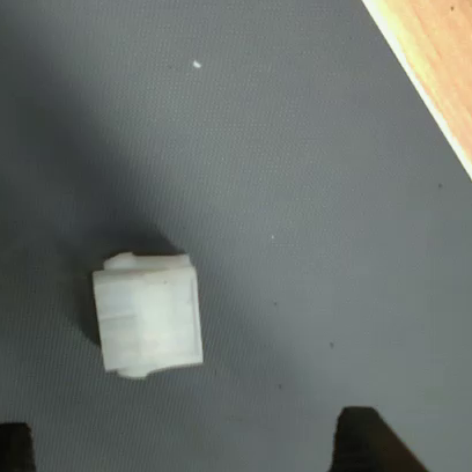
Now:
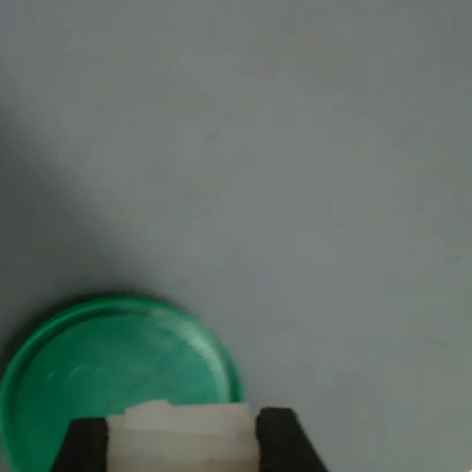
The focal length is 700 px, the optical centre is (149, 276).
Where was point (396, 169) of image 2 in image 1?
[184, 417]
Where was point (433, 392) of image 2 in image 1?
out of view
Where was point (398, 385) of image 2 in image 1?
out of view
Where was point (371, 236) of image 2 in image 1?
out of view
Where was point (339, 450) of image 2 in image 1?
out of view
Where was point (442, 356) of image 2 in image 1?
out of view
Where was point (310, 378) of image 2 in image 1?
out of view
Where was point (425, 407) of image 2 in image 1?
out of view
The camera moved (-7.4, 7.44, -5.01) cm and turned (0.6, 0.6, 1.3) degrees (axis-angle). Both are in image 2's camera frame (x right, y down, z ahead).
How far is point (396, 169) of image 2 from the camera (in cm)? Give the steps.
Same point in image 1: (184, 417)
Lens distortion: small
Corrected for the turn = (184, 417) rotated by (-0.6, -0.6, -1.3) degrees = (180, 424)
Disparity in y = 424 - 169 = 255 px
Pixels from centre = 424 - 276 = 148 px
Depth = (focal length * move down - pixels from centre * move ahead) / disparity = (700 * 7.44 - 148 * (-5.01)) / 255 = (5208 - (-741.48)) / 255 = 5949.48 / 255 = 23.3 cm
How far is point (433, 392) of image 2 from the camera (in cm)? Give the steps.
Same point in image 1: out of view, so can't triangulate
Estimated depth ~ 26.3 cm
